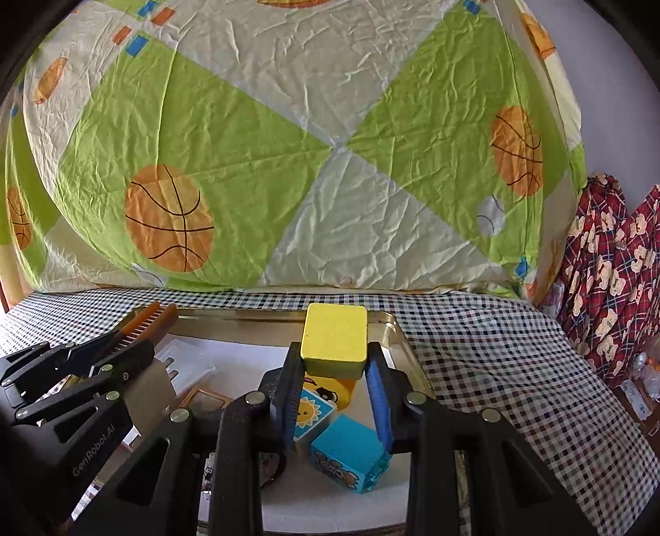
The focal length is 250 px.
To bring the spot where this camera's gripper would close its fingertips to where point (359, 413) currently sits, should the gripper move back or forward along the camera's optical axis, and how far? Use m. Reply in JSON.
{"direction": "forward", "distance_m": 0.054}

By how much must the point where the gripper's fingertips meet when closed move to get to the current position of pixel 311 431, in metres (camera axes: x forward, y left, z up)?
(0.008, 0.014, -0.054)

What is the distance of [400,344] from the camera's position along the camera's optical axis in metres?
0.218

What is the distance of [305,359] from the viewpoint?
0.107 meters

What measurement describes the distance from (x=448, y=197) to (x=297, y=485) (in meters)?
0.371

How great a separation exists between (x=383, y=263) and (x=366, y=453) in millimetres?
268

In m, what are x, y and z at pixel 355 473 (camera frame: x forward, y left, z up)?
(0.110, -0.012, -0.104)

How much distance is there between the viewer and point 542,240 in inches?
13.55

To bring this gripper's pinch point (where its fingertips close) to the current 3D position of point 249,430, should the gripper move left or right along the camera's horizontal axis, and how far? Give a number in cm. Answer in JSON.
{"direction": "left", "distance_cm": 2.5}

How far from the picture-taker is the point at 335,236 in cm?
33.0

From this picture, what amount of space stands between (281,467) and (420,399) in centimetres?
11.8

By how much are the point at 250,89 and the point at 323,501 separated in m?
0.410

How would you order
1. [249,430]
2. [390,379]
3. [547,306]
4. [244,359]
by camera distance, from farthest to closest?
1. [547,306]
2. [244,359]
3. [390,379]
4. [249,430]

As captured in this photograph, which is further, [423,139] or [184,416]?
[423,139]

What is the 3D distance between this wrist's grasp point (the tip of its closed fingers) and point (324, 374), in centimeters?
1.7

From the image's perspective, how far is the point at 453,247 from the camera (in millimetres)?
350

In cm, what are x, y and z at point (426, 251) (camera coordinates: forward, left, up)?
(34.9, -13.6, 4.7)

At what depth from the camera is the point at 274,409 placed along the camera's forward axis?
73 millimetres

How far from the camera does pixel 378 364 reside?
9.8 cm

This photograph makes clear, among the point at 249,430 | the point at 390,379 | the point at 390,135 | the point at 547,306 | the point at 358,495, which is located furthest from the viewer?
the point at 547,306

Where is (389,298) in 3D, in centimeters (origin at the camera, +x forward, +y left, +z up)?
(36.3, -8.2, -2.1)

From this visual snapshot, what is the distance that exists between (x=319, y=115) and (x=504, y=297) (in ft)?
1.351

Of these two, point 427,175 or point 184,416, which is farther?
point 427,175

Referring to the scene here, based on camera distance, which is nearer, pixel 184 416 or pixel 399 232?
pixel 184 416

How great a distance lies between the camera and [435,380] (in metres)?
0.223

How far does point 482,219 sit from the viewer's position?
1.103 feet
